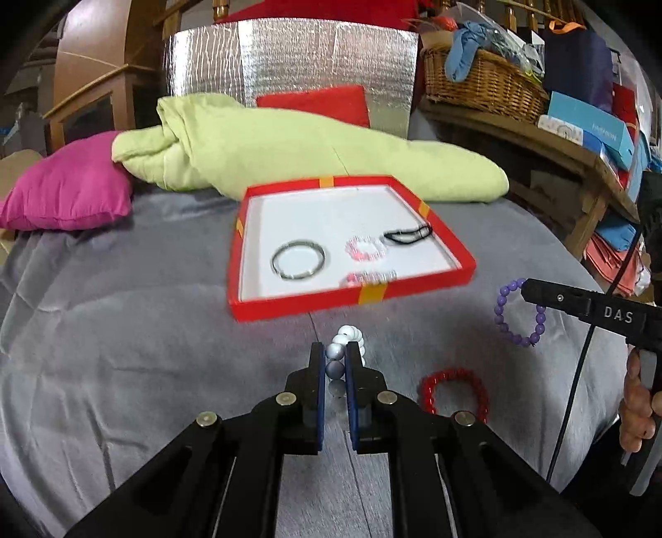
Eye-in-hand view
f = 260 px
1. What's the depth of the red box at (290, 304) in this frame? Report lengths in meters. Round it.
0.23 m
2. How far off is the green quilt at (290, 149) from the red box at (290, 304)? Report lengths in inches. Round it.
11 in
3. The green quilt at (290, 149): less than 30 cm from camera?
nope
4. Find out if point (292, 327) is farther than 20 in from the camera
nope
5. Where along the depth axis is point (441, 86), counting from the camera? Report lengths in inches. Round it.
24 in
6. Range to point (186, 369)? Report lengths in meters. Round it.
0.18 m
